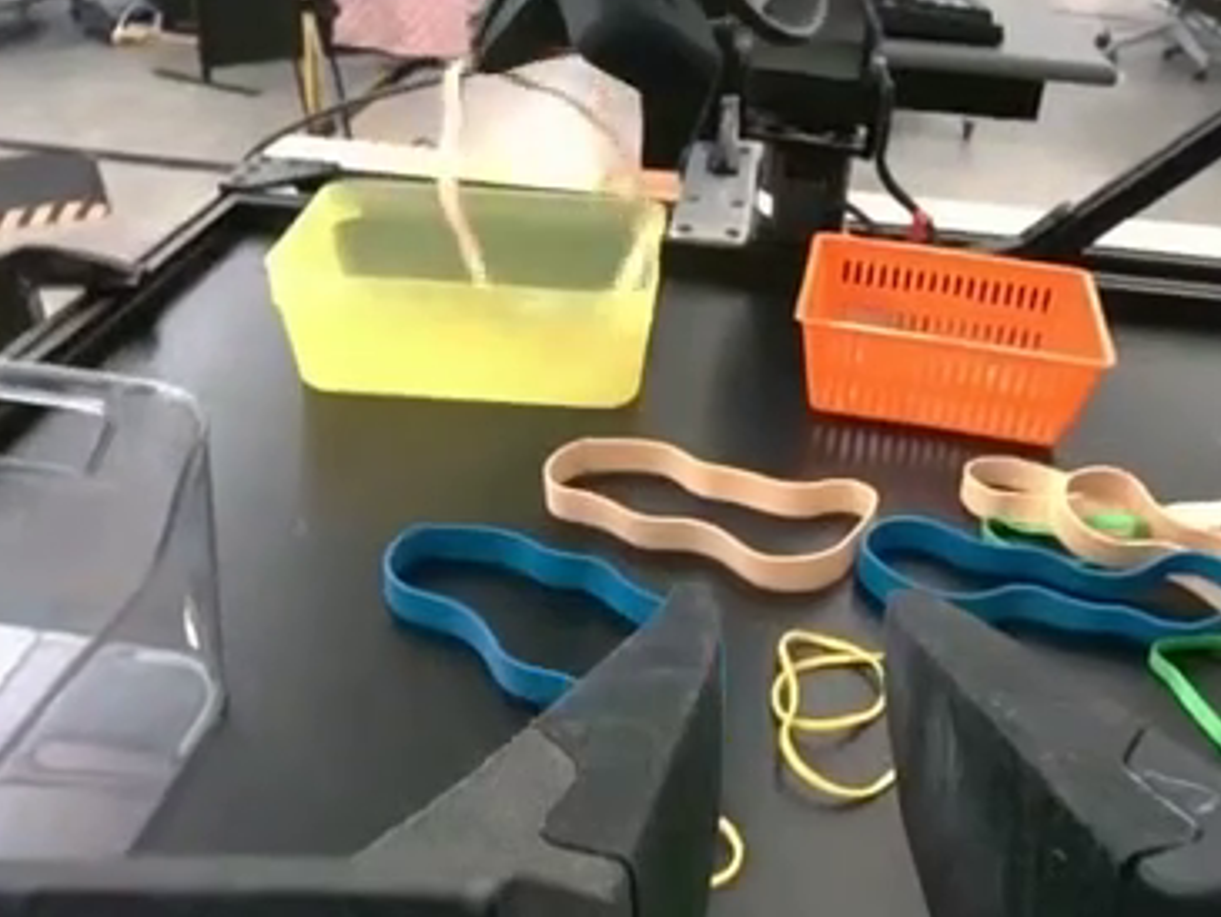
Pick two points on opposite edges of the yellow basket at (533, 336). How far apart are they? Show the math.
Actual span ≈ 18.1 cm
Opposite edges: (267, 278), (654, 305)
Span in pixels = √((654 − 267)² + (305 − 278)²) = 388 px
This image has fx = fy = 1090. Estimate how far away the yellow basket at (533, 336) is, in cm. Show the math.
Depth = focal length × actual span / span in pixels = 1090 × 18.1 / 388 = 50.8 cm
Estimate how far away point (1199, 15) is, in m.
4.672
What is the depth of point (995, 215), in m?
0.774
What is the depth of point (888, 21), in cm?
102.2
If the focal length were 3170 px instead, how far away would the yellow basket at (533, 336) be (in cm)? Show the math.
Depth = focal length × actual span / span in pixels = 3170 × 18.1 / 388 = 147.9 cm
